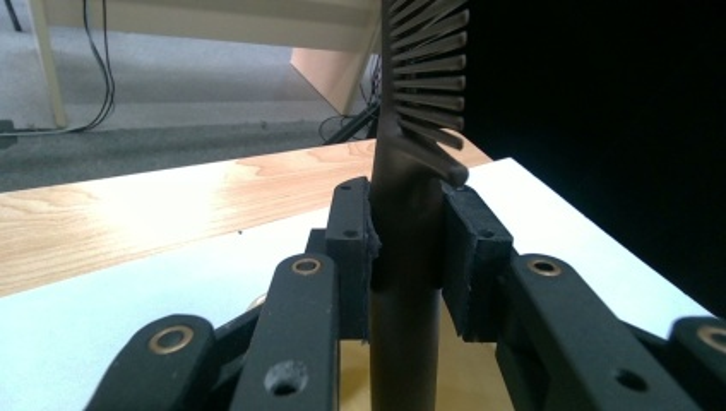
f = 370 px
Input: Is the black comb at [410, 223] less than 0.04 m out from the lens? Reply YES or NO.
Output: NO
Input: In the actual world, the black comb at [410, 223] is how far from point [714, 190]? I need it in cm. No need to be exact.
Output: 111 cm
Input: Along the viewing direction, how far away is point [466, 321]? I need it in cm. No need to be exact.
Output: 8 cm
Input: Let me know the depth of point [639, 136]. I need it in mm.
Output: 947 mm
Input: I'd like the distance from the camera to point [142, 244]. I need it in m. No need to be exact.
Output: 0.26 m
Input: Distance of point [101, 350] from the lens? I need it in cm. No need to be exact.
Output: 19 cm
